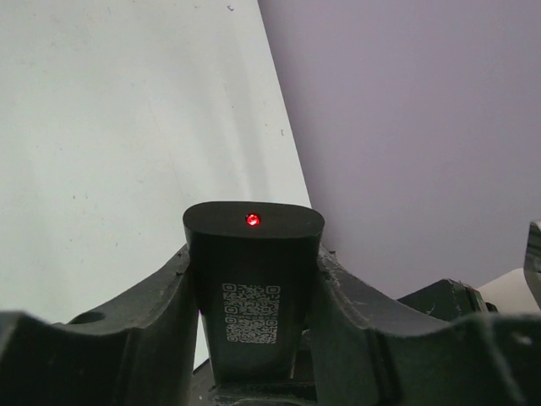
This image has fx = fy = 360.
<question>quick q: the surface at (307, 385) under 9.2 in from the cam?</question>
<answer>Yep</answer>
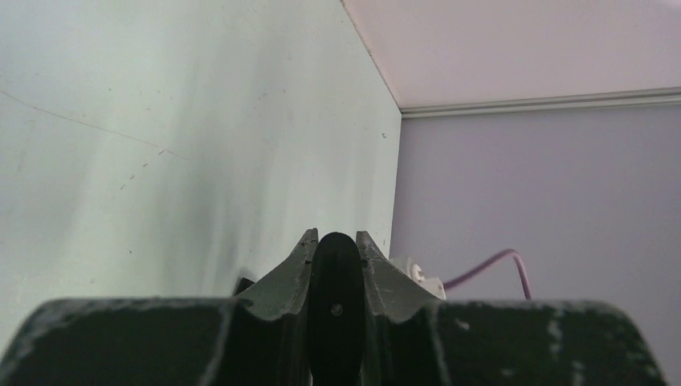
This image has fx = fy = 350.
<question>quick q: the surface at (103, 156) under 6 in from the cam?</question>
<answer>Nope</answer>
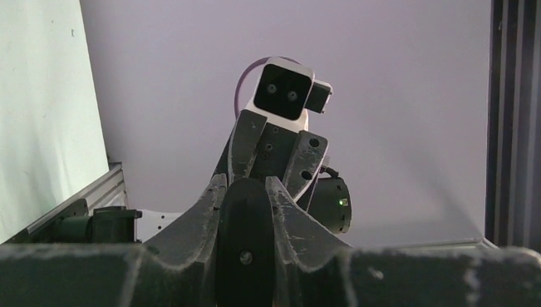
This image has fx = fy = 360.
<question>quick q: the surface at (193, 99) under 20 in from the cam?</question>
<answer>Nope</answer>
